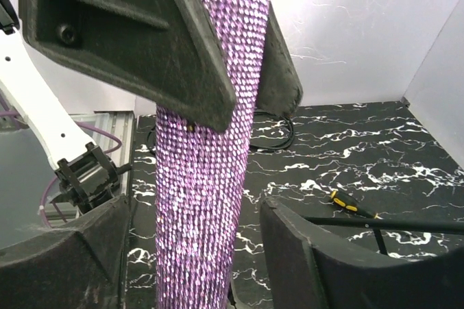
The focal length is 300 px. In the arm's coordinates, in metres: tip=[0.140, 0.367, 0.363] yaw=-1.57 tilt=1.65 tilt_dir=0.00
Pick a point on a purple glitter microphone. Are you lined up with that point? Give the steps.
Purple glitter microphone: pixel (201, 155)
Going straight down, the gripper lands at: (191, 202)
Offset right in the picture ~ 0.005 m
Offset up in the picture ~ -0.012 m, after correcting for the viewing angle (in raw pixels, the point is above the landing spot)
Picture right, in the arm's axes = (cos(yaw), sin(yaw)) = (cos(-1.57), sin(-1.57)) = (0.001, -1.000)
Picture up, in the arm's axes = (-sin(yaw), cos(yaw)) = (1.000, 0.001)
Move = offset right * picture right + offset up * picture up = 0.005 * (0.001, -1.000) + (-0.012) * (1.000, 0.001) = (-0.012, -0.005) m
Target = tip + move = (0.140, 0.367) + (-0.012, -0.005) = (0.128, 0.362) m
Length of the move = sqrt((-0.012)**2 + (-0.005)**2) = 0.013 m
Lined up (within 0.02 m)? 0.013 < 0.02, so yes
